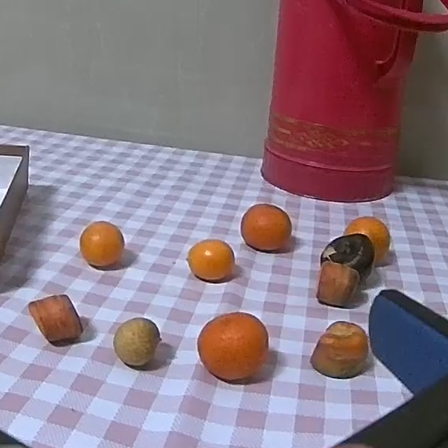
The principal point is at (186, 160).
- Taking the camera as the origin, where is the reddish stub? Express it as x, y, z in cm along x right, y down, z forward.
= [-7.2, 9.6, 32.1]
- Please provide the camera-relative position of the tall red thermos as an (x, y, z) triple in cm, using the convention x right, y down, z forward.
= [15.8, -11.8, 55.4]
